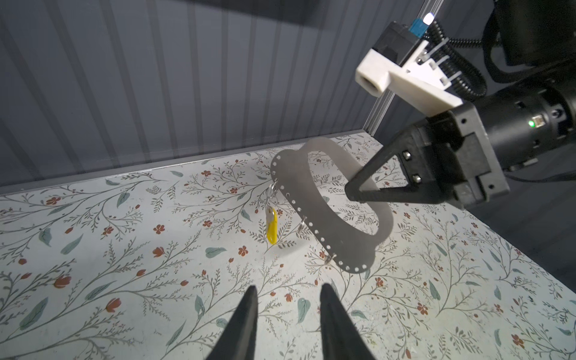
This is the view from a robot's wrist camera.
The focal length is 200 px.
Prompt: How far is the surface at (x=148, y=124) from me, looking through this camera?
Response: 41.1 cm

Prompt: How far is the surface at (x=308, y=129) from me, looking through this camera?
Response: 67.4 cm

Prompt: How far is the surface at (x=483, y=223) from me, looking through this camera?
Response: 53.8 cm

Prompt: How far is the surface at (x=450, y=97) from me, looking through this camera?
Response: 15.6 cm

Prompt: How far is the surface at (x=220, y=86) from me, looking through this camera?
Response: 43.9 cm

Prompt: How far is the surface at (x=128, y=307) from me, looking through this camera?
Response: 25.7 cm

